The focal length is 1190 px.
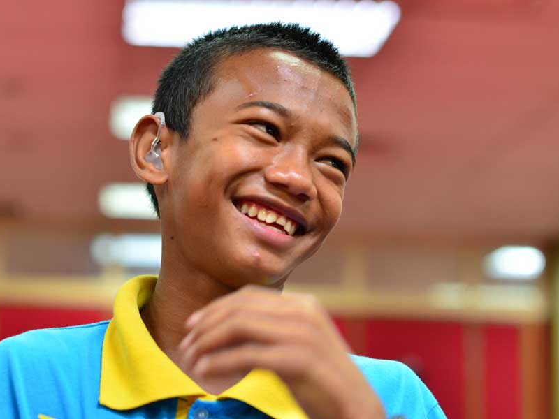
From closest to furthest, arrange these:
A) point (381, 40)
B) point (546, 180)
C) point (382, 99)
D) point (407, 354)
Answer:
point (381, 40) < point (382, 99) < point (546, 180) < point (407, 354)

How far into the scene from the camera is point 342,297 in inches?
392

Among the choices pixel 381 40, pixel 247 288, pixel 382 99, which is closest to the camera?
pixel 247 288

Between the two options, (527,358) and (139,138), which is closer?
(139,138)

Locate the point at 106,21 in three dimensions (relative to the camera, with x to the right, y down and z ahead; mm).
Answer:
(-698, -758, 4826)

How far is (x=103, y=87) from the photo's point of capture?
18.8 ft

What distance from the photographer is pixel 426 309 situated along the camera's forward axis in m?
9.99

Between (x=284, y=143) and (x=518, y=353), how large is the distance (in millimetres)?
9407

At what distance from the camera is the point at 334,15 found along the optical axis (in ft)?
14.8

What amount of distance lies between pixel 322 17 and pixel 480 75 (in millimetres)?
1085

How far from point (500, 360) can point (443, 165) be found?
339 cm

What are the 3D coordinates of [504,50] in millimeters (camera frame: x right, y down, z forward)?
(952, -672, 4999)

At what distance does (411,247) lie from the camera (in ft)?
32.2

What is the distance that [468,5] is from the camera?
14.8 ft

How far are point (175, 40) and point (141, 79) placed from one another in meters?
0.68

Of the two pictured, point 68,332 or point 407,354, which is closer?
point 68,332

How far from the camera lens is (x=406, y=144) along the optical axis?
260 inches

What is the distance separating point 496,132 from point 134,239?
4117mm

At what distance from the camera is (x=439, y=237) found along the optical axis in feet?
31.4

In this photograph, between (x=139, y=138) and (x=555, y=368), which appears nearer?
(x=139, y=138)

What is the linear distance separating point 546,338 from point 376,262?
160cm

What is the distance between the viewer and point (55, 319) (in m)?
9.61

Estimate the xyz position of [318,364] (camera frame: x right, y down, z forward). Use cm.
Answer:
(2, 9, 69)
